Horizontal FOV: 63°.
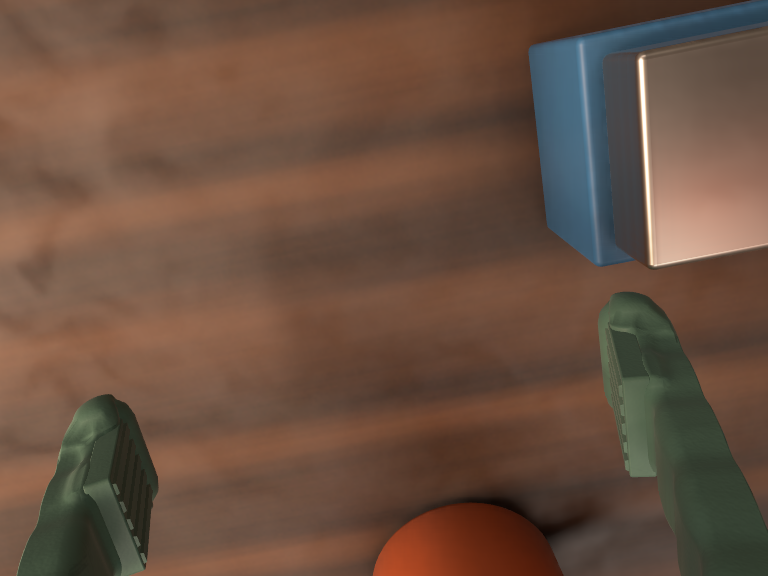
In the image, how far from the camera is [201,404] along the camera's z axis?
0.23m

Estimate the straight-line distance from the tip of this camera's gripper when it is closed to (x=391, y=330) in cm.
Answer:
5.5

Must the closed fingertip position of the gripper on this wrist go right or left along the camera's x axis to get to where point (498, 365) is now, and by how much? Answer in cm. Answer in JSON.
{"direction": "right", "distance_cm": 4.6}

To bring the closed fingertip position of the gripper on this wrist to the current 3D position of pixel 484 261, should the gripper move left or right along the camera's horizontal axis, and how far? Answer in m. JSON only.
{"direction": "right", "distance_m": 0.039}

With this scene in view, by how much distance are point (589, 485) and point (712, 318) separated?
8.1cm

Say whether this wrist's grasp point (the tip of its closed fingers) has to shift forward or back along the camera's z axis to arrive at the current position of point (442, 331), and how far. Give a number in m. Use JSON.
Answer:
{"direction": "forward", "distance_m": 0.053}

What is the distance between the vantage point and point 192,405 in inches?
9.17

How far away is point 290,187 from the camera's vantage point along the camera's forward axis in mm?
209

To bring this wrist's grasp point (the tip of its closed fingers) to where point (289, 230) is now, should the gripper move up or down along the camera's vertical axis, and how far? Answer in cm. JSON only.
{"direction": "up", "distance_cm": 4.9}

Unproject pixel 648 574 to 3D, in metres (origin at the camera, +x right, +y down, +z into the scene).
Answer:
(0.112, 0.122, 0.268)

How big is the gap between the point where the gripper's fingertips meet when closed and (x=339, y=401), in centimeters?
6.3

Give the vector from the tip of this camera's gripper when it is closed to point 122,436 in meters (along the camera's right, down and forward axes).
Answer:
(-0.061, 0.007, -0.018)

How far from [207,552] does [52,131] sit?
0.17m

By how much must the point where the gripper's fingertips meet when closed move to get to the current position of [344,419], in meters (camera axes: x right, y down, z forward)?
(-0.011, 0.020, 0.063)

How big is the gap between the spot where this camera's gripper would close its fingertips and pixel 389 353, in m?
0.06

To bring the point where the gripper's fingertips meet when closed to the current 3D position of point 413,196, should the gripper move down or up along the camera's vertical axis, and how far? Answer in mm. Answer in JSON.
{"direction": "up", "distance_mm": 60}

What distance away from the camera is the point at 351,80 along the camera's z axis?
0.20 meters

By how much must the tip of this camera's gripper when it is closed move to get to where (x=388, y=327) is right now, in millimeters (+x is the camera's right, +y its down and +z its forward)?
(5, -15, 52)

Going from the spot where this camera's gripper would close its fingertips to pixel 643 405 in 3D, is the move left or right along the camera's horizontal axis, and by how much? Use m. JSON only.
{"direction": "right", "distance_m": 0.058}

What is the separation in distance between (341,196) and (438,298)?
0.163 feet
